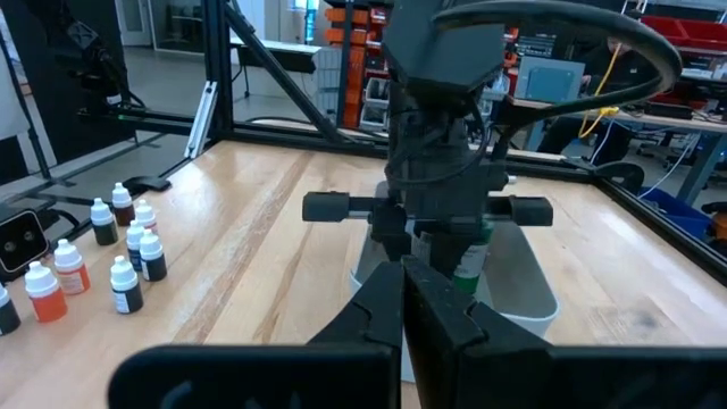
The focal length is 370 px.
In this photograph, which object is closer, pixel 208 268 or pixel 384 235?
pixel 384 235

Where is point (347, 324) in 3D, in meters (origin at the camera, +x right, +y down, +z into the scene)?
(-0.003, 0.021, 0.066)

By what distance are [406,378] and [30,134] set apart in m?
2.679

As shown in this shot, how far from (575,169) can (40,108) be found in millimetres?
2690

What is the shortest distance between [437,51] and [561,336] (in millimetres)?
274

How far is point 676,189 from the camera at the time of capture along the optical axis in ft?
9.395

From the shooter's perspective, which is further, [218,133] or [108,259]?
[218,133]

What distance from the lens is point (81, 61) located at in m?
0.635

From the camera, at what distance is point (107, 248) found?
14.53 inches

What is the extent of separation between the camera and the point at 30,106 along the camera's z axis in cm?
207.5

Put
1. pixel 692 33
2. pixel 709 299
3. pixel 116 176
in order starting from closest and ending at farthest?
1. pixel 709 299
2. pixel 116 176
3. pixel 692 33

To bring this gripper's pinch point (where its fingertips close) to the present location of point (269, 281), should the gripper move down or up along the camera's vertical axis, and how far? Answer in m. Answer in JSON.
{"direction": "down", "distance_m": 0.053}

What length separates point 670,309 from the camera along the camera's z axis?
0.376m

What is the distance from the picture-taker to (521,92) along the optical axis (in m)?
2.138

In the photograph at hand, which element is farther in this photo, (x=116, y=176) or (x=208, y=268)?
(x=116, y=176)

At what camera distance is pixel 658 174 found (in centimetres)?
328.8

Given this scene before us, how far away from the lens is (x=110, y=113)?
70.7cm

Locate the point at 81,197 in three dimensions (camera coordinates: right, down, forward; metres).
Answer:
(-1.616, -0.053, 2.084)

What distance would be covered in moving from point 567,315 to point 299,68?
12.238ft

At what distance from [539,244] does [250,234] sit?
0.356 m

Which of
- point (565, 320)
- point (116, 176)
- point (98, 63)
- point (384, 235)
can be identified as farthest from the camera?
point (116, 176)

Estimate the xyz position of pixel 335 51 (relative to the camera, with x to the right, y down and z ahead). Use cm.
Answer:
(-19.7, -104.7, 249.5)

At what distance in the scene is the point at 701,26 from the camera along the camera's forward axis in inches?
134.61

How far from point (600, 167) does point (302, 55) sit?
3404mm

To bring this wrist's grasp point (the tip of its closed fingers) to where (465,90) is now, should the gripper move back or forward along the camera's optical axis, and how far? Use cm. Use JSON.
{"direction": "forward", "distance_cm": 8.7}

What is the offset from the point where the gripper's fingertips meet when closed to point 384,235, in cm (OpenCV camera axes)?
(0.3, 0.2, 15.4)

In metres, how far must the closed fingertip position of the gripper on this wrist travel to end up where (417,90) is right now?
0.130
